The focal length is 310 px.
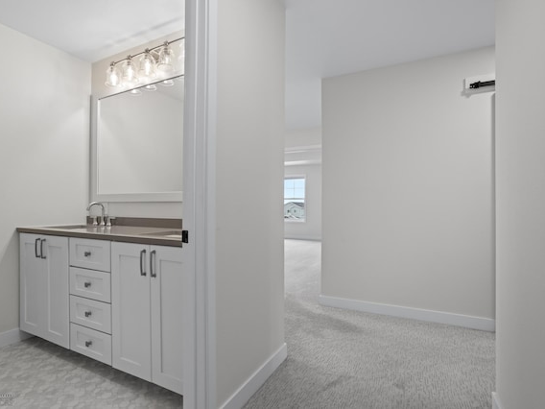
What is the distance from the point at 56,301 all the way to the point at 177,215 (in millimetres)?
981

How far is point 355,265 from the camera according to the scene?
3049 millimetres

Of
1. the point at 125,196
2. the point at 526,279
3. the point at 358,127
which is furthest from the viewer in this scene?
the point at 358,127

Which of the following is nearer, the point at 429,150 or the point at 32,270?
the point at 32,270

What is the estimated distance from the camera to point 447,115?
268 cm

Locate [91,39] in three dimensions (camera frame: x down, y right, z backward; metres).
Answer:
(-1.31, -1.44, -2.38)

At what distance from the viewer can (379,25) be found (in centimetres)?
226

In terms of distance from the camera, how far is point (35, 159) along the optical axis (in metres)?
2.38

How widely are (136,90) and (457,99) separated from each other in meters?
2.72

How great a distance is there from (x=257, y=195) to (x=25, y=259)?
1.88 m

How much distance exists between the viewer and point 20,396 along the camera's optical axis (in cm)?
158

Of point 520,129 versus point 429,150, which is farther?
point 429,150

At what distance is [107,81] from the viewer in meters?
2.60

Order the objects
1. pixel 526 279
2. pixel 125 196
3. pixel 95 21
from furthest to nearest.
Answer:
pixel 125 196
pixel 95 21
pixel 526 279

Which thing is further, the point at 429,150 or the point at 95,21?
the point at 429,150

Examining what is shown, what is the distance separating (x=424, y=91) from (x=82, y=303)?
3.16m

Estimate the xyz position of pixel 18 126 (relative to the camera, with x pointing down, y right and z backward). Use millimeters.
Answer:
(-595, -1932, -2265)

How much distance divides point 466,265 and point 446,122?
4.05 ft

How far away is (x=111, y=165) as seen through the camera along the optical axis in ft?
8.79

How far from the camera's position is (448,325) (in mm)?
2643

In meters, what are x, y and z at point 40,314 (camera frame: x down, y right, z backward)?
(0.78, -1.65, -2.12)

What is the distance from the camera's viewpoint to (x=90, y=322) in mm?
1838

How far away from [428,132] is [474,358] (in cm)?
180
